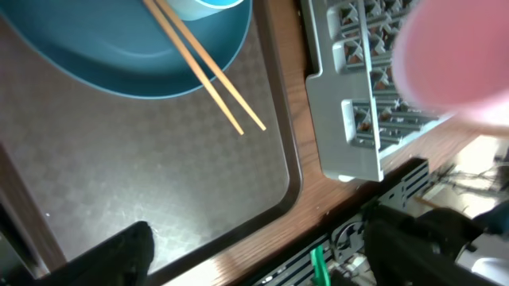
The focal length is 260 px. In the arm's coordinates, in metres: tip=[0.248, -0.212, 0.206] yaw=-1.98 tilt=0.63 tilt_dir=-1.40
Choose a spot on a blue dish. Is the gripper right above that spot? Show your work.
Blue dish: pixel (99, 36)
Where the gripper would land: (151, 151)
Offset right in the picture ≈ -0.041 m
Offset up in the picture ≈ 0.111 m
Picture right, in the arm's axes = (cos(yaw), sin(yaw)) = (cos(-1.98), sin(-1.98)) = (-0.398, -0.917)
Picture up, in the arm's axes = (-sin(yaw), cos(yaw)) = (0.917, -0.398)
Move = offset right × picture right + offset up × picture up = -0.041 × (-0.398, -0.917) + 0.111 × (0.917, -0.398) = (0.118, -0.007) m
New position = tip + move = (0.248, -0.212) + (0.118, -0.007) = (0.366, -0.219) m
Length of the move = √(0.118² + (-0.007)²) = 0.118 m
Lined up (within 0.02 m)? 0.118 ≥ 0.02, so no
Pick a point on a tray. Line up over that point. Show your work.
Tray: pixel (122, 161)
Where the gripper would land: (151, 151)
Offset right in the picture ≈ -0.028 m
Offset up in the picture ≈ -0.008 m
Picture right, in the arm's axes = (cos(yaw), sin(yaw)) = (cos(-1.98), sin(-1.98)) = (-0.398, -0.917)
Picture up, in the arm's axes = (-sin(yaw), cos(yaw)) = (0.917, -0.398)
Move = offset right × picture right + offset up × picture up = -0.028 × (-0.398, -0.917) + (-0.008) × (0.917, -0.398) = (0.004, 0.029) m
New position = tip + move = (0.248, -0.212) + (0.004, 0.029) = (0.252, -0.183) m
Length of the move = √(0.004² + 0.029²) = 0.029 m
Lined up before moving (within 0.02 m)? 0.029 ≥ 0.02, so no
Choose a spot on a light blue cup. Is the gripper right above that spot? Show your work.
Light blue cup: pixel (195, 13)
Where the gripper would land: (151, 151)
Offset right in the picture ≈ 0.033 m
Offset up in the picture ≈ 0.131 m
Picture right, in the arm's axes = (cos(yaw), sin(yaw)) = (cos(-1.98), sin(-1.98)) = (-0.398, -0.917)
Picture up, in the arm's axes = (-sin(yaw), cos(yaw)) = (0.917, -0.398)
Move = offset right × picture right + offset up × picture up = 0.033 × (-0.398, -0.917) + 0.131 × (0.917, -0.398) = (0.107, -0.082) m
New position = tip + move = (0.248, -0.212) + (0.107, -0.082) = (0.355, -0.294) m
Length of the move = √(0.107² + (-0.082)²) = 0.135 m
Lined up (within 0.02 m)? 0.135 ≥ 0.02, so no
